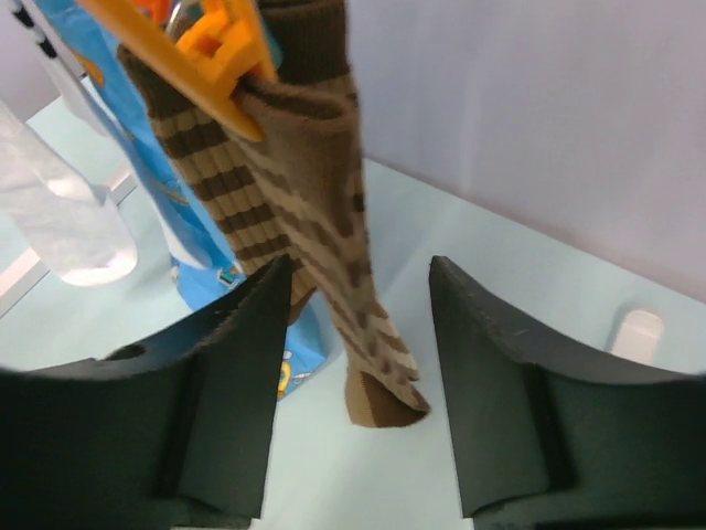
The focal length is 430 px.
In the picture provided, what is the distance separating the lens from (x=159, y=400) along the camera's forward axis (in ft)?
0.208

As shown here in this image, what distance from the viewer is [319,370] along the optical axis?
42.1 centimetres

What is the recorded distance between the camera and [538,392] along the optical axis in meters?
0.066

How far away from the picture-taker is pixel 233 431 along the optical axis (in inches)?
3.68

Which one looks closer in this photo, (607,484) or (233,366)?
(607,484)

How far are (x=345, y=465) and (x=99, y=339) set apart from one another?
30.9 cm

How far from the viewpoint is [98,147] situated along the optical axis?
0.698 meters

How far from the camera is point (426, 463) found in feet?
1.185

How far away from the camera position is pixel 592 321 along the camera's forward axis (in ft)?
1.369

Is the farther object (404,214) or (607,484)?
(404,214)

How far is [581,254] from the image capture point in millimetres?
447

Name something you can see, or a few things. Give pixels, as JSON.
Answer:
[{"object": "brown striped sock", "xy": [314, 211]}]

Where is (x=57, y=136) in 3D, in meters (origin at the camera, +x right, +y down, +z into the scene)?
(-0.516, -0.225, 0.733)

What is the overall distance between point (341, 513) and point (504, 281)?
0.892ft

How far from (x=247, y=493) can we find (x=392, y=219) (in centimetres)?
43.3

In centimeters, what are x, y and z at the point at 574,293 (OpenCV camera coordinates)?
(21.9, 2.6, 43.5)

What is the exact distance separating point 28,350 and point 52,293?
7.6cm

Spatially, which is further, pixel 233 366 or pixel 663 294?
pixel 663 294
